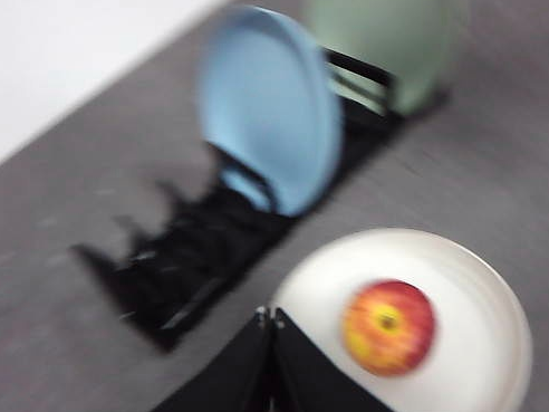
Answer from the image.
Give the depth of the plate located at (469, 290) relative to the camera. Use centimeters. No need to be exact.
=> Roughly 42 cm.
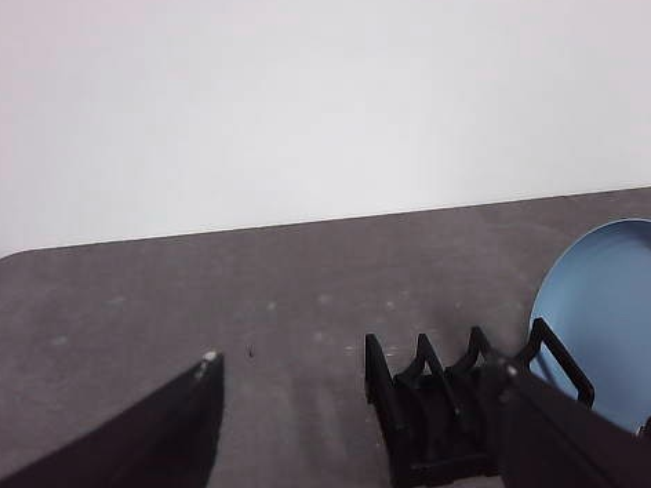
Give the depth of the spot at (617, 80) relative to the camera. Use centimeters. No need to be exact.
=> Roughly 90 cm.
